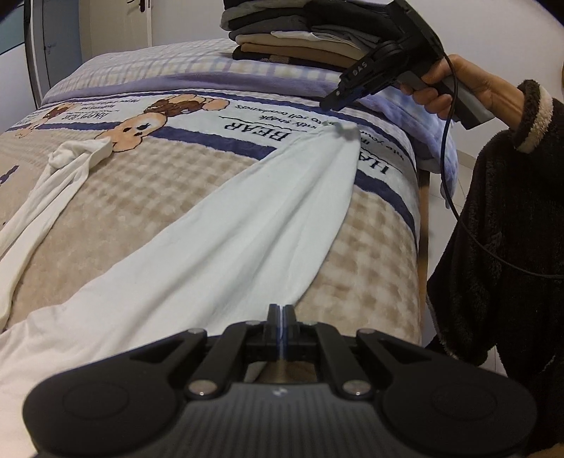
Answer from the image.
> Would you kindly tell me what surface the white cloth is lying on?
It is lying on a bed-like surface with a patterned cover.
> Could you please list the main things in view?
White cloth, patterned cover, folded dark fabrics, black grippers, a person's hand
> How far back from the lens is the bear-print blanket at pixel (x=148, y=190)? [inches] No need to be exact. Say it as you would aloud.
nine inches
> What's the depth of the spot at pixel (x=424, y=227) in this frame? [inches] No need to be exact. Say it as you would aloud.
seventeen inches
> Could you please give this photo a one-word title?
Laundry
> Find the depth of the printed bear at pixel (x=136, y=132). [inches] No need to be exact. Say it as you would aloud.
thirteen inches
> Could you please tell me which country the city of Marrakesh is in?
Marrakesh is in Morocco.
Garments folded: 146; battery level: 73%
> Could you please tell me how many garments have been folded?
The number of garments folded is 146.
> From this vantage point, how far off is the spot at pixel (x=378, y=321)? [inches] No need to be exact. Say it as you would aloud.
seven inches
